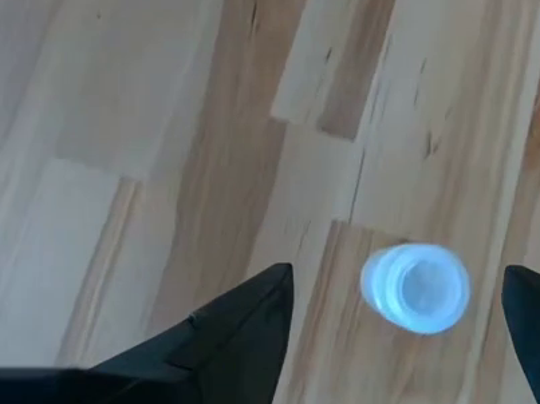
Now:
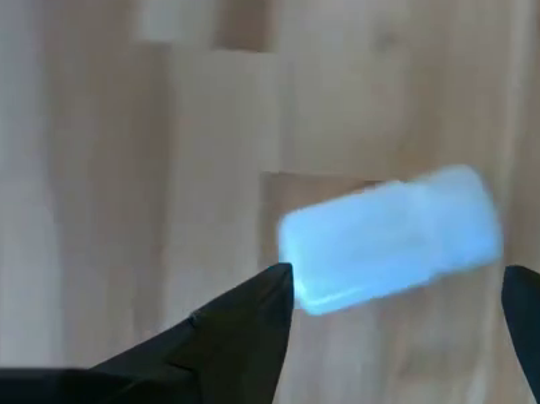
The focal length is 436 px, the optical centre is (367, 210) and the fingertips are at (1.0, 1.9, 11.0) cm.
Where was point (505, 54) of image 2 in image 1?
[504, 176]
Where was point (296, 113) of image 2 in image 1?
[363, 184]
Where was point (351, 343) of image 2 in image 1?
[369, 363]
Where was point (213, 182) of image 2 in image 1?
[296, 221]
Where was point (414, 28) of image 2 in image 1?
[450, 146]
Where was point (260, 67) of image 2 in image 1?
[344, 150]
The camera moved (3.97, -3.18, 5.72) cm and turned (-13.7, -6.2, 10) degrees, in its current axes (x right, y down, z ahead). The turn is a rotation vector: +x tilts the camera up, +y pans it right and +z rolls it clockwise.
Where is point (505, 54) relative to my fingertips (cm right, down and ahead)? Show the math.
Match in image 1: (504, 176)
Lens distortion: small
Corrected for the turn = (504, 176) rotated by (13.7, 6.2, -10) degrees = (549, 33)
Disparity in x = 549 − 505 = 44 px
Pixels from centre = 549 − 367 = 182 px
Depth = (focal length × move right − pixels from centre × move ahead) / disparity = (436 × 3.97 − 182 × 5.72) / 44 = (1730.92 − 1041.04) / 44 = 689.88 / 44 = 15.7 cm
Right of the camera = (x − centre x) × depth / focal length = (505 − 367) × 15.7 / 436 = 5.0 cm
Down from the camera = (y − centre y) × depth / focal length = (54 − 210) × 15.7 / 436 = -5.6 cm
From the fingertips = (right, down, depth) − fingertips = (5.0, -5.6, 15.7) − (1.0, 1.9, 11.0) = (4.0, -7.5, 4.7) cm
Between the fingers? no
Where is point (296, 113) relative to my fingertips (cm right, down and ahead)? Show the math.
Match in image 1: (363, 184)
Lens distortion: small
Corrected for the turn = (363, 184) rotated by (13.7, 6.2, -10) degrees = (397, 73)
Disparity in x = 397 − 296 = 101 px
Pixels from centre = 397 − 367 = 30 px
Depth = (focal length × move right − pixels from centre × move ahead) / disparity = (436 × 3.97 − 30 × 5.72) / 101 = (1730.92 − 171.6) / 101 = 1559.32 / 101 = 15.4 cm
Right of the camera = (x − centre x) × depth / focal length = (296 − 367) × 15.4 / 436 = -2.5 cm
Down from the camera = (y − centre y) × depth / focal length = (113 − 210) × 15.4 / 436 = -3.4 cm
From the fingertips = (right, down, depth) − fingertips = (-2.5, -3.4, 15.4) − (1.0, 1.9, 11.0) = (-3.5, -5.3, 4.4) cm
Between the fingers? no
